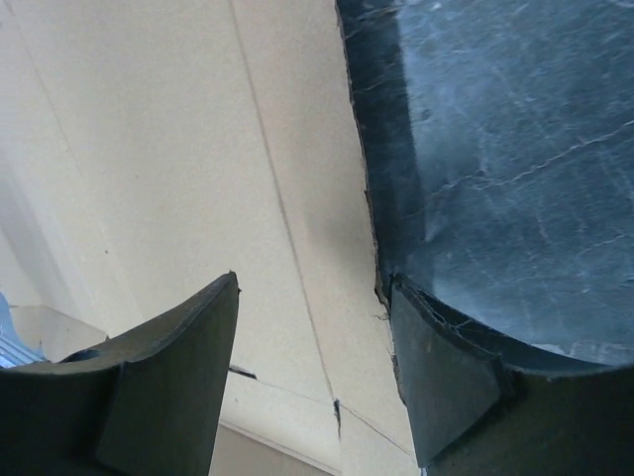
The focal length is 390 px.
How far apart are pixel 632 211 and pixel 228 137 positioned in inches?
6.11

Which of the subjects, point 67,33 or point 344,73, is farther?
point 67,33

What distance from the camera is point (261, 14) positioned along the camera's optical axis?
14.7 centimetres

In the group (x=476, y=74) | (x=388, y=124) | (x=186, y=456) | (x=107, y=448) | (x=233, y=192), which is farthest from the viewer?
(x=233, y=192)

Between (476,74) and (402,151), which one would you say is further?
(402,151)

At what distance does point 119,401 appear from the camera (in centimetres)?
5.9

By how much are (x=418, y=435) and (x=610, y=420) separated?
74mm

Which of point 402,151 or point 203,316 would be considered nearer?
point 203,316

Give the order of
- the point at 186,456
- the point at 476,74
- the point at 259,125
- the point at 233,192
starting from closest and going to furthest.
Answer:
the point at 186,456 → the point at 476,74 → the point at 259,125 → the point at 233,192

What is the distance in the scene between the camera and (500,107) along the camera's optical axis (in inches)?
4.55

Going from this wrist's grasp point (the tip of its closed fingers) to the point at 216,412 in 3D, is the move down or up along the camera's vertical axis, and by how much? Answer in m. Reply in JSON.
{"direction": "down", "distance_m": 0.036}

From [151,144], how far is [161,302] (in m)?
0.12

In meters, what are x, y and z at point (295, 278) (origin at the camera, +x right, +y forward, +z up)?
(-0.011, 0.195, -0.019)

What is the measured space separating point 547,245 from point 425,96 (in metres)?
0.06

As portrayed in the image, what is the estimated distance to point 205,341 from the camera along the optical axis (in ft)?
0.34

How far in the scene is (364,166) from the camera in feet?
0.49

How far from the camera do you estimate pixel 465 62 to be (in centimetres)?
11.6

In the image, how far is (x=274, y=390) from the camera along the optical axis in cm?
24.8

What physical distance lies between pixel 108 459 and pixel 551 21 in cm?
13.9

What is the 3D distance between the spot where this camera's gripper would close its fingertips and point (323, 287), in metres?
0.04

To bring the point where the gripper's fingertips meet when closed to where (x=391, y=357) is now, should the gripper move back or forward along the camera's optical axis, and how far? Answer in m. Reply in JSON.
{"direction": "forward", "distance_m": 0.031}

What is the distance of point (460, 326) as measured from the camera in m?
0.09

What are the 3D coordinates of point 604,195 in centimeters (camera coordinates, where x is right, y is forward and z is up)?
(8.3, 11.0, 1.3)

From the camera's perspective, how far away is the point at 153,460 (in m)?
0.08

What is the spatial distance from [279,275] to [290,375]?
0.07m

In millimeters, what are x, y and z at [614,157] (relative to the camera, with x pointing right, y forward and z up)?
(82, 106, 23)

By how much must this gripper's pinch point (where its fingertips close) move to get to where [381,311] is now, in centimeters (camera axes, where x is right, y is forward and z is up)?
(3.1, 2.4, -1.6)
